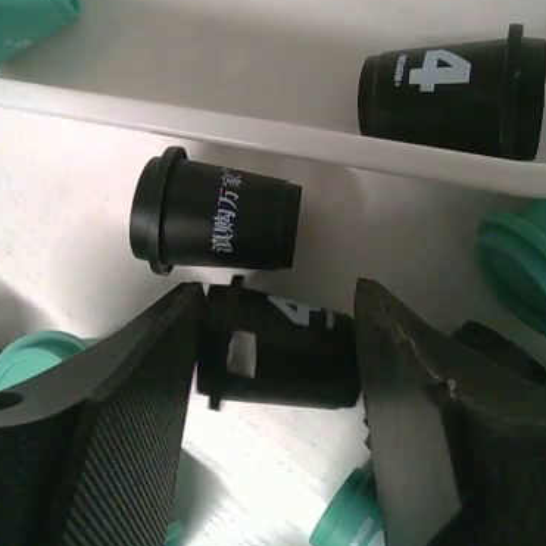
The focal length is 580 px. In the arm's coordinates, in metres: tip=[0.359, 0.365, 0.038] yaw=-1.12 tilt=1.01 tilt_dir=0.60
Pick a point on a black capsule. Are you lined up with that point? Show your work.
Black capsule: pixel (281, 351)
Going straight down, the gripper lands at: (256, 298)
Gap right in the image: about 0.009 m
Gap up in the image: about -0.012 m
Image right, in the arm's axes = (cos(yaw), sin(yaw)) = (cos(-1.12), sin(-1.12)) = (0.436, -0.900)
Image up, in the arm's axes = (-sin(yaw), cos(yaw)) = (0.900, 0.436)
Move = gap right * image right + gap up * image up = 0.009 * (0.436, -0.900) + (-0.012) * (0.900, 0.436) = (-0.007, -0.013) m
Goal = tip + move = (0.359, 0.365) + (-0.007, -0.013) = (0.352, 0.352) m
Distance to move = sqrt((-0.007)^2 + (-0.013)^2) = 0.015 m
Lined up (within 0.02 m)? 0.015 < 0.02, so yes
